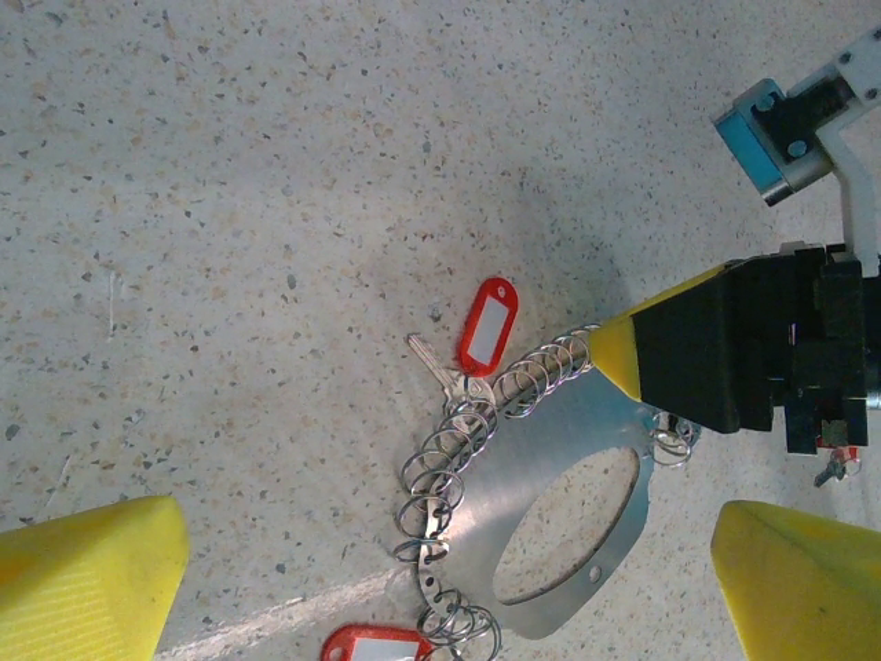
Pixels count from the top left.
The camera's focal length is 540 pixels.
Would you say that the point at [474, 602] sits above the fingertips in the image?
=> No.
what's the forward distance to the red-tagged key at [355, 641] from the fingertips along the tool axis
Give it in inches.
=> About 2.5 in.
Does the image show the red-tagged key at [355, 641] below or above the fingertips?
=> Below.
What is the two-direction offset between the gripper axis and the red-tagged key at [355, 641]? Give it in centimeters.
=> 3.6 cm to the left, 13.1 cm down.
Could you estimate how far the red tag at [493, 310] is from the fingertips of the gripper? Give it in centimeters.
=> About 16.4 cm.
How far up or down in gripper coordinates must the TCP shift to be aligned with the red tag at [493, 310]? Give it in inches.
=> 1.3 in down.
